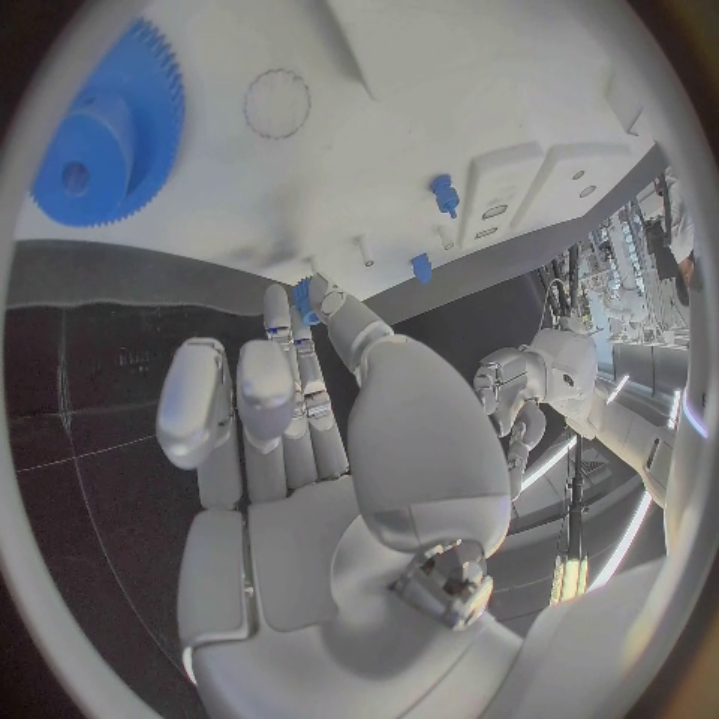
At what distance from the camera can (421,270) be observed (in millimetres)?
210

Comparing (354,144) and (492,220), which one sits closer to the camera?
(354,144)

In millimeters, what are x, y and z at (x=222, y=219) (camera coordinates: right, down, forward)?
(-69, -60, 85)

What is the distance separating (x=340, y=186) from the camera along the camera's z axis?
0.096 meters

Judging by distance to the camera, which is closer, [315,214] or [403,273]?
[315,214]

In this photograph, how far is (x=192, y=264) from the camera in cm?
10.2

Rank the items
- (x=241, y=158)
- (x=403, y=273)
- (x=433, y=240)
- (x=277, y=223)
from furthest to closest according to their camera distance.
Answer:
(x=403, y=273)
(x=433, y=240)
(x=277, y=223)
(x=241, y=158)

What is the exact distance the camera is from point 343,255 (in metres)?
0.171

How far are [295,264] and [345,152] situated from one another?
0.094 meters

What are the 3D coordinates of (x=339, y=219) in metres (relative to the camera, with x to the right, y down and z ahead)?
(-0.009, -0.075, 0.123)

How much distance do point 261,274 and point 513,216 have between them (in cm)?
24.5

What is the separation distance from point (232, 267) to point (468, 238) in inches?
8.64

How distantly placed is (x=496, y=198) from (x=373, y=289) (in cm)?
19.0

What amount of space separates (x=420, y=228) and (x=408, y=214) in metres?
0.028

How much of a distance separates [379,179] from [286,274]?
4.14 inches

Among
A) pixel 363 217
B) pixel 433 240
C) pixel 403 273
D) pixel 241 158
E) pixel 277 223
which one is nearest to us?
pixel 241 158

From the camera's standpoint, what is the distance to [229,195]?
7.4cm

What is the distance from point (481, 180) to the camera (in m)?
0.096

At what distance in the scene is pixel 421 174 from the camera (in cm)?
9.9

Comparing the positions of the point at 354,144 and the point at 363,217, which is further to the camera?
the point at 363,217

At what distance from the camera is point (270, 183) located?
0.258ft

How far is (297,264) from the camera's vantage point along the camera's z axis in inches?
6.23

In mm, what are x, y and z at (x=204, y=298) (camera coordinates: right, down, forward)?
(-131, -43, 148)
